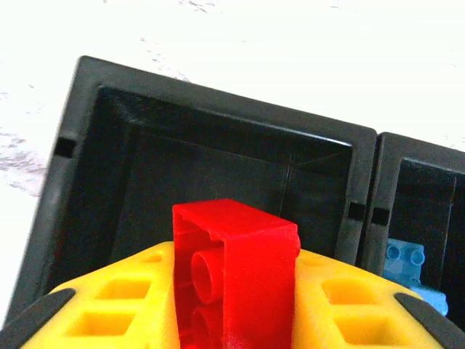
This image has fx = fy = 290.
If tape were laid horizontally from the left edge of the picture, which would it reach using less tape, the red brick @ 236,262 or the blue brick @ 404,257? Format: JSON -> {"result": "the red brick"}
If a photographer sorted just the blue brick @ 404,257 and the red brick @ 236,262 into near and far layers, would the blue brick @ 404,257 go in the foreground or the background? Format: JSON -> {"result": "the background"}
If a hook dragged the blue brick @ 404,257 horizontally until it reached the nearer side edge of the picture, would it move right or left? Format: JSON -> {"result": "right"}
